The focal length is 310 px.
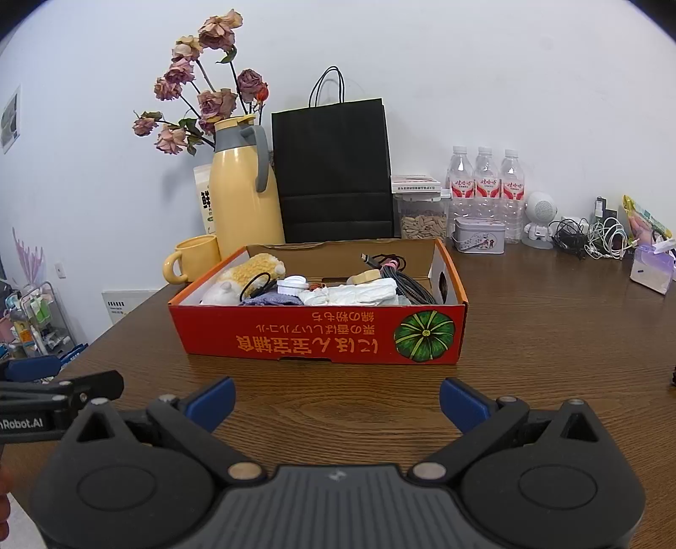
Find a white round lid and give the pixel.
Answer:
(292, 285)

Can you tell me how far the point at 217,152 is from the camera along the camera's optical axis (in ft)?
1.731

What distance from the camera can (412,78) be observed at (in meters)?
0.579

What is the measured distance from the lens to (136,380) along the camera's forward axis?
0.322 metres

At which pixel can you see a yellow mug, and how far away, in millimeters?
(194, 257), 582 millimeters

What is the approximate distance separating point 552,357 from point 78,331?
78.22 inches

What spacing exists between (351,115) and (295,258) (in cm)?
32.8

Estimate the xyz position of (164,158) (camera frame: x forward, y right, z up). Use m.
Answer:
(0.787, -0.542, 0.455)

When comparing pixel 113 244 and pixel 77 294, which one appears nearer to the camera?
pixel 113 244

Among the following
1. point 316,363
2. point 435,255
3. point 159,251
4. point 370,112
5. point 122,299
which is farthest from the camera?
point 122,299

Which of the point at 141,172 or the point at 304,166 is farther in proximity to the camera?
the point at 141,172

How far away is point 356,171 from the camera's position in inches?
24.08

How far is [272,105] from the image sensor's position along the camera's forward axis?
0.670m

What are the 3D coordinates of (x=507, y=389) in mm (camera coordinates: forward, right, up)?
(262, 160, -81)

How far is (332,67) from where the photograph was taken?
1.966ft

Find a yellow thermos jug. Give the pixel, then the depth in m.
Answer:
(245, 186), 0.532 m

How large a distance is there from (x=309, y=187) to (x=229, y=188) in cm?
18.9

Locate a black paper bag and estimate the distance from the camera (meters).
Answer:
(333, 168), 0.623 meters

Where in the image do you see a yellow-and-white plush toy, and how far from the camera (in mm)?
[249, 275], 404 mm

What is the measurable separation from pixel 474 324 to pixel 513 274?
210 millimetres

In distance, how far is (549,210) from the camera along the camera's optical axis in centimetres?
58.6

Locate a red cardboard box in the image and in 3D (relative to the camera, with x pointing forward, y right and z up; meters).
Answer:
(320,333), at (0.310, -0.018, -0.028)

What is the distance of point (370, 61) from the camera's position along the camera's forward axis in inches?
22.69
